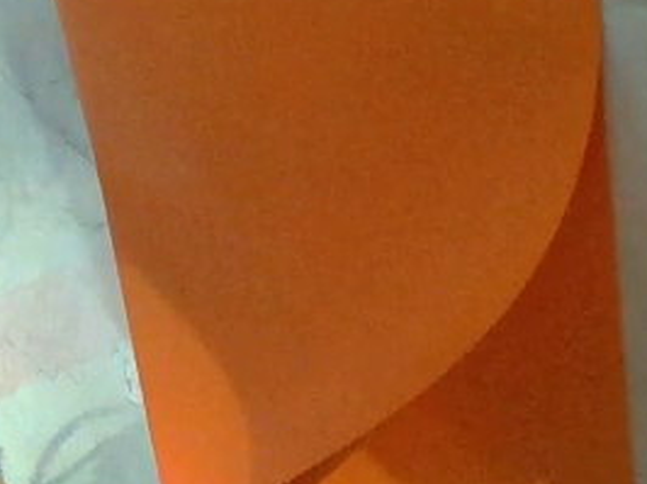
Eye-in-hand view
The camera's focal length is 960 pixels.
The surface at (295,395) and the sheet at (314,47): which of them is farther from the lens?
surface at (295,395)
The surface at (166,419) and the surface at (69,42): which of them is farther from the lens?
surface at (166,419)
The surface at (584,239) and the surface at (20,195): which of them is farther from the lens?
surface at (20,195)
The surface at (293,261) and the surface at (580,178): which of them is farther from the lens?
surface at (293,261)
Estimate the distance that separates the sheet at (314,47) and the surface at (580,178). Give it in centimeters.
3.4
